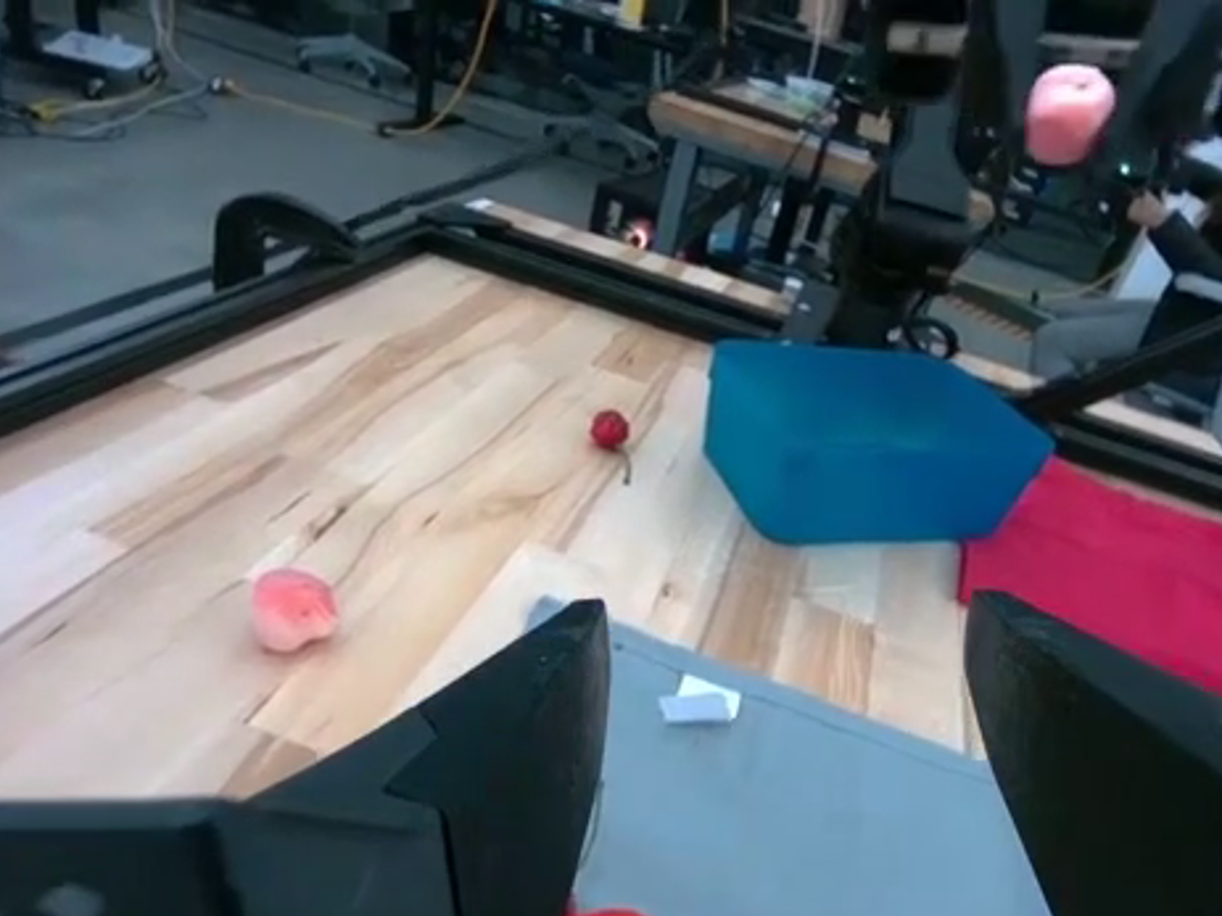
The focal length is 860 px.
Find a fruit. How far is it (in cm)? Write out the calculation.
Location: (1067, 117)
Edge pixels: (1025, 116), (1109, 116)
Span in the image = 1109 - 1025 = 84 px
Actual span ≈ 2.8 cm
Depth = focal length · actual span / span in the image = 860 · 2.8 / 84 = 28.7 cm
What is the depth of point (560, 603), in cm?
38.4
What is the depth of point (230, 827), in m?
0.036
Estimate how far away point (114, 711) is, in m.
0.280
